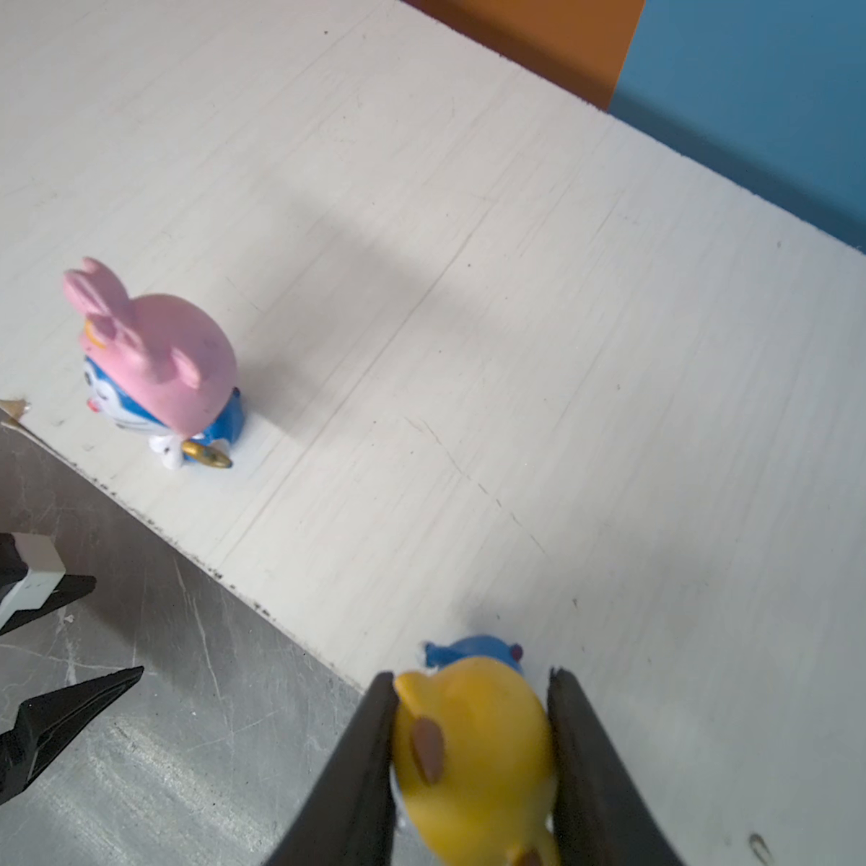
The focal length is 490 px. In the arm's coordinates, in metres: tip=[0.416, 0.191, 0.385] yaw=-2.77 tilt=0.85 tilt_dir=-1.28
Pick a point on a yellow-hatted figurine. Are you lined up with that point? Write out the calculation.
Yellow-hatted figurine: at (473, 758)
Where the gripper would land if lowered straight down: (478, 700)
Gap right in the image ≈ -0.002 m
Gap up in the image ≈ -0.006 m
Image right, in the arm's axes = (cos(yaw), sin(yaw)) = (cos(-2.77), sin(-2.77)) = (-0.932, -0.363)
Image up, in the arm's axes = (-sin(yaw), cos(yaw)) = (0.363, -0.932)
Move = gap right × image right + gap up × image up = -0.002 × (-0.932, -0.363) + (-0.006) × (0.363, -0.932) = (0.000, 0.006) m
New position = tip + move = (0.416, 0.191) + (0.000, 0.006) = (0.416, 0.197) m
Length of the move = √(0.000² + 0.006²) = 0.006 m
Lined up (within 0.02 m)? 0.006 < 0.02, so yes
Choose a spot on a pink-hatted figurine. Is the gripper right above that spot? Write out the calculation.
Pink-hatted figurine: at (158, 369)
Where the gripper would land if lowered straight down: (478, 700)
Gap right in the image ≈ -0.063 m
Gap up in the image ≈ 0.053 m
Image right, in the arm's axes = (cos(yaw), sin(yaw)) = (cos(-2.77), sin(-2.77)) = (-0.932, -0.363)
Image up, in the arm's axes = (-sin(yaw), cos(yaw)) = (0.363, -0.932)
Move = gap right × image right + gap up × image up = -0.063 × (-0.932, -0.363) + 0.053 × (0.363, -0.932) = (0.078, -0.027) m
New position = tip + move = (0.416, 0.191) + (0.078, -0.027) = (0.494, 0.164) m
Length of the move = √(0.078² + (-0.027)²) = 0.083 m
Lined up (within 0.02 m)? 0.083 ≥ 0.02, so no
